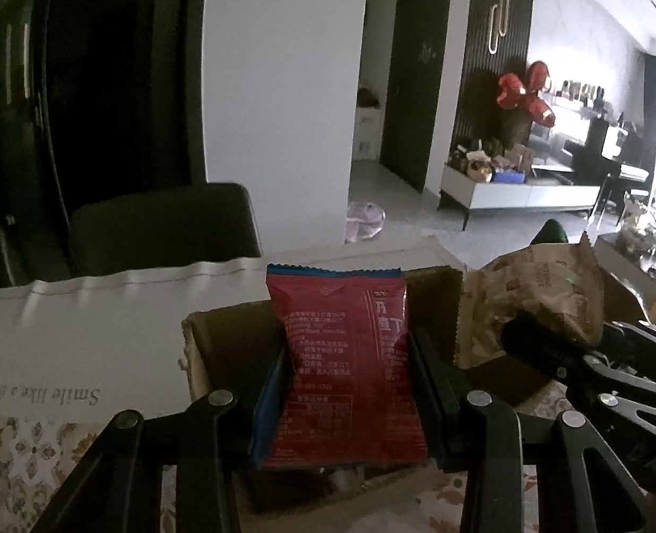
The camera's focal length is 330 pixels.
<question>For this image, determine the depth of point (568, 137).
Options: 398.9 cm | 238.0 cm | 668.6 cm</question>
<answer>238.0 cm</answer>
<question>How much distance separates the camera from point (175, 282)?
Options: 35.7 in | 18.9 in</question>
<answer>18.9 in</answer>
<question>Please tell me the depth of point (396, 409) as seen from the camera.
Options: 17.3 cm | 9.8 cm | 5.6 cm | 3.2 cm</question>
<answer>9.8 cm</answer>
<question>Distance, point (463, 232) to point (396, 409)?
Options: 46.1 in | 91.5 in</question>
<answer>91.5 in</answer>
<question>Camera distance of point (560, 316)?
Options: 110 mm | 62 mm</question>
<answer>110 mm</answer>
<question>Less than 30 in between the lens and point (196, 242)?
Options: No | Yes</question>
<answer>Yes</answer>
